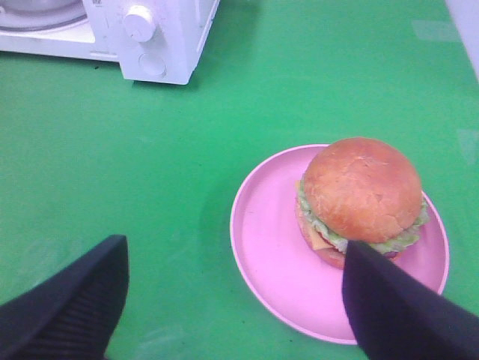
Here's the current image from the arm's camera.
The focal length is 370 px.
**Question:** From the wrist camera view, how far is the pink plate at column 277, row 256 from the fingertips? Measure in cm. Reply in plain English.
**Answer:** About 24 cm.

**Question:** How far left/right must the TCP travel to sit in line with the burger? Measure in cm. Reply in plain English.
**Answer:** 9 cm to the right.

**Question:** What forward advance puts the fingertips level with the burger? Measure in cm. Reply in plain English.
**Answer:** Approximately 16 cm.

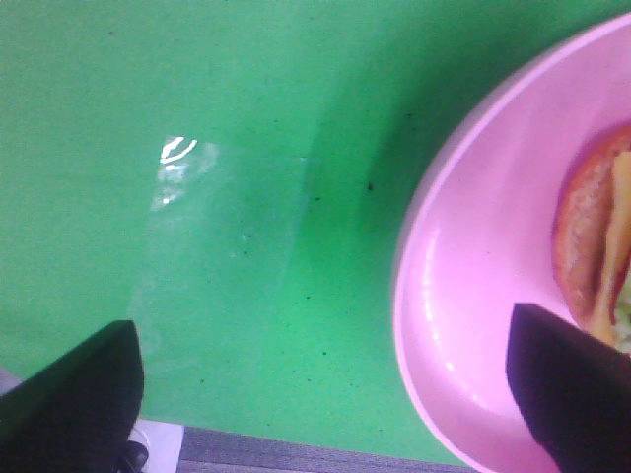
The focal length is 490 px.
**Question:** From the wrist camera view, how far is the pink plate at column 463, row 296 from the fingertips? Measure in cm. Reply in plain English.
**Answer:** About 11 cm.

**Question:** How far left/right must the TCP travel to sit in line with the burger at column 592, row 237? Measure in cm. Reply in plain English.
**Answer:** 11 cm to the right.

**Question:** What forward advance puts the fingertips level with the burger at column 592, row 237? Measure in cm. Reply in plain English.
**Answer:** Approximately 8 cm.

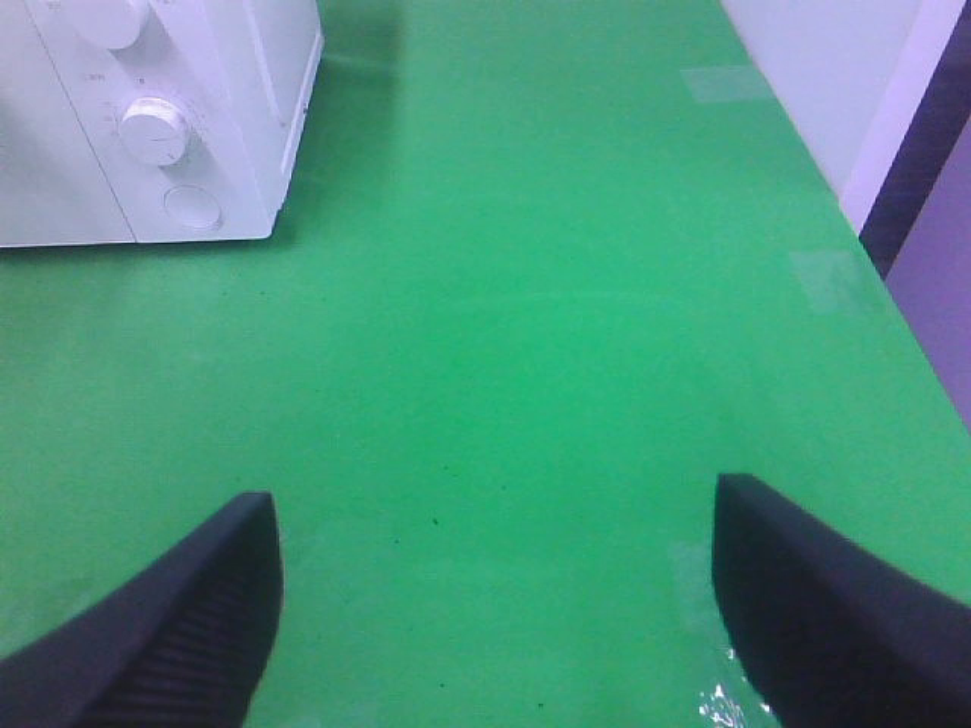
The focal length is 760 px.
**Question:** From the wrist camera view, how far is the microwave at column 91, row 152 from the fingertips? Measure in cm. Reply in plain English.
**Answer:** About 45 cm.

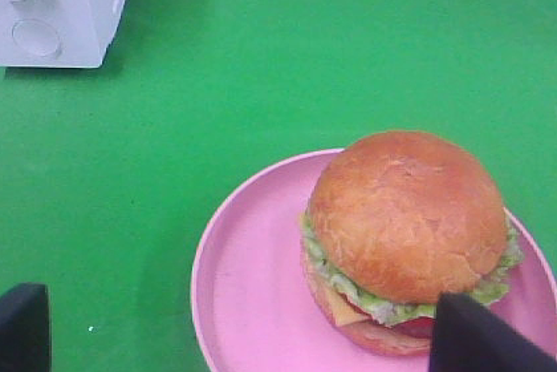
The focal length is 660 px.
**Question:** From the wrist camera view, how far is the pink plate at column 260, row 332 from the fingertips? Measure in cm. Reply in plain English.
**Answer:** About 25 cm.

